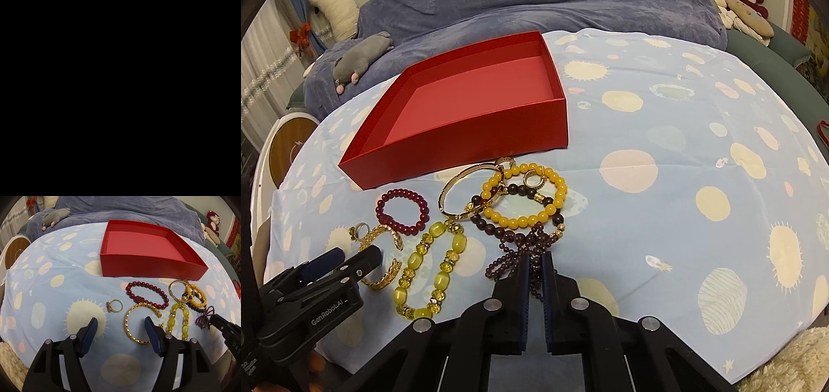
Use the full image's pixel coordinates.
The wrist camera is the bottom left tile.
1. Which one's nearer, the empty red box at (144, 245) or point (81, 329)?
Point (81, 329).
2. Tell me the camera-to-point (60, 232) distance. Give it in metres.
0.322 meters.
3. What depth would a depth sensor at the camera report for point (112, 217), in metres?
0.640 meters.
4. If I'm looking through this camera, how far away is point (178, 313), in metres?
0.135 meters.
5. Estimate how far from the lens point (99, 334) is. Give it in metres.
0.112 meters.
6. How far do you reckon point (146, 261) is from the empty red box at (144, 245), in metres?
0.139 meters.
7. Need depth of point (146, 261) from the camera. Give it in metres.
0.135 meters.
